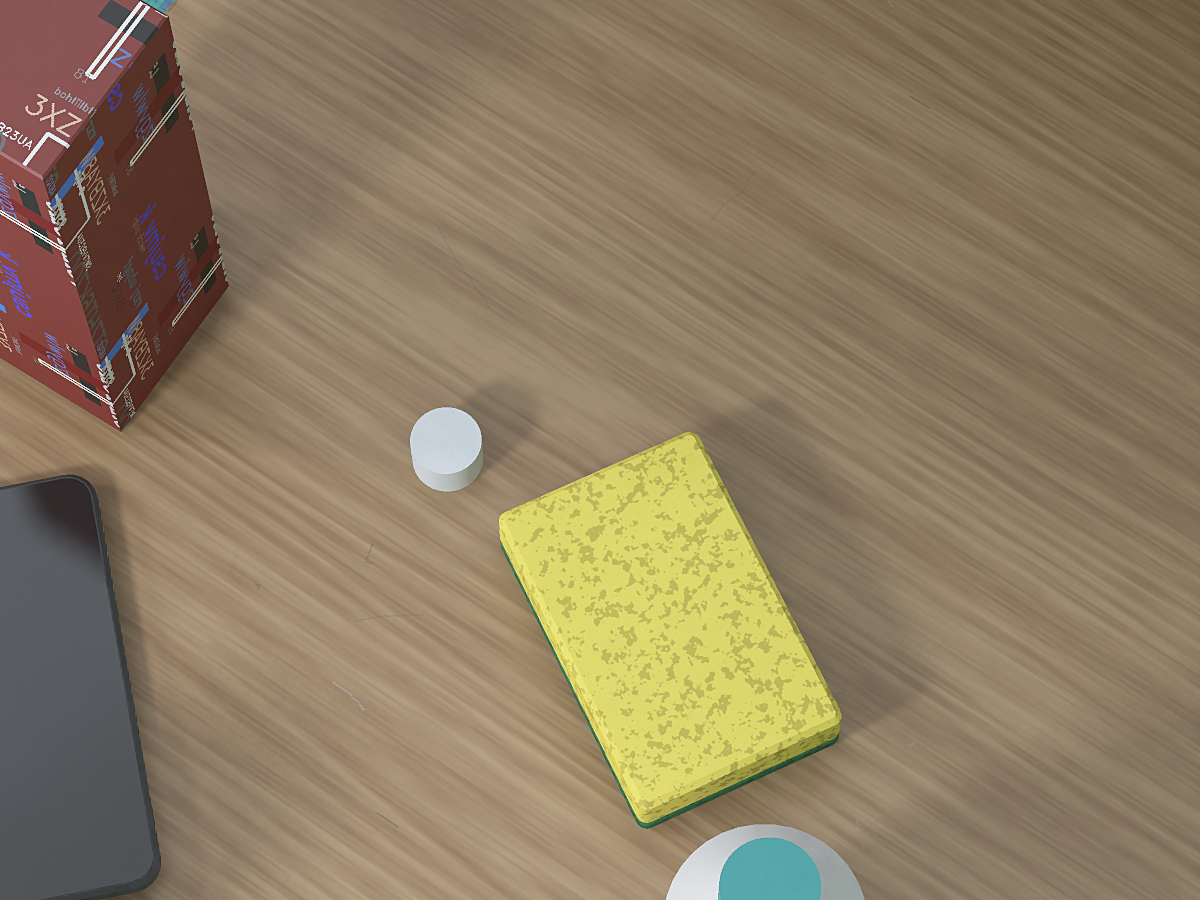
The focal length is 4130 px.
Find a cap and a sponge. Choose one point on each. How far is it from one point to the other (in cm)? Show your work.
Cap: pixel (446, 449), depth ≈ 139.0 cm
Sponge: pixel (669, 629), depth ≈ 135.7 cm
Difference across the image ≈ 9.5 cm
Depth difference = 139.0 - 135.7 = 3.3 cm
Total distance = √(difference across the image² + depth difference²) = √(9.5² + 3.3²) = 10.1 cm
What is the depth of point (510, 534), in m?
1.37
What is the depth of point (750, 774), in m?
1.35
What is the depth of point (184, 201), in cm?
134.3
